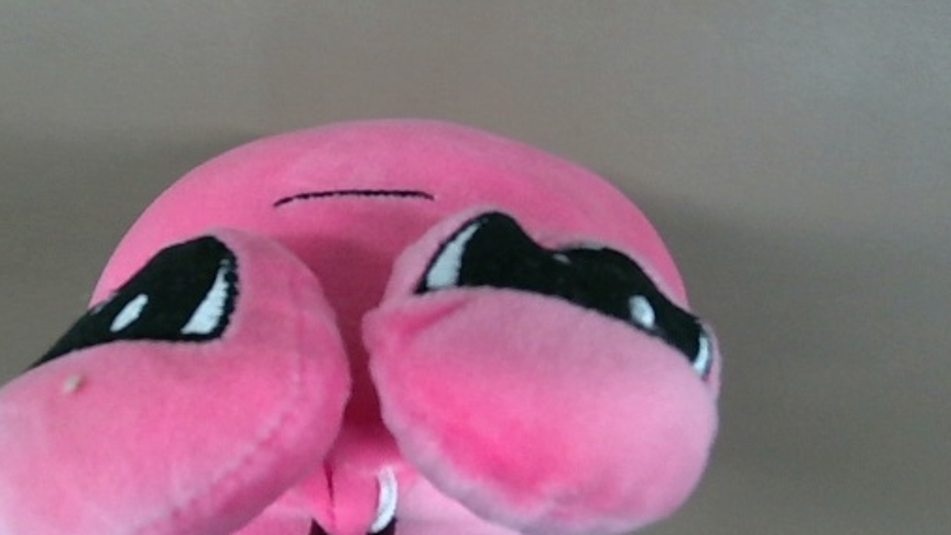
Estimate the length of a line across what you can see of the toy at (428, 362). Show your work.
Physical span: about 12.1 cm
Endpoints: (60, 341), (717, 380)
Span in the image = sqrt((717 - 60)^2 + (380 - 341)^2) = 658 px
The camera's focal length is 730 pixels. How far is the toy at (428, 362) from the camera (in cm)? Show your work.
Depth = focal length * physical span / span in the image = 730 * 12.1 / 658 = 13.4 cm
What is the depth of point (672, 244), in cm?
33.9
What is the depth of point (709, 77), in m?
0.32
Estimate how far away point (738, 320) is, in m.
0.35
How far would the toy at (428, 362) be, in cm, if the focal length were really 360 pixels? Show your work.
Depth = focal length * physical span / span in the image = 360 * 12.1 / 658 = 6.6 cm
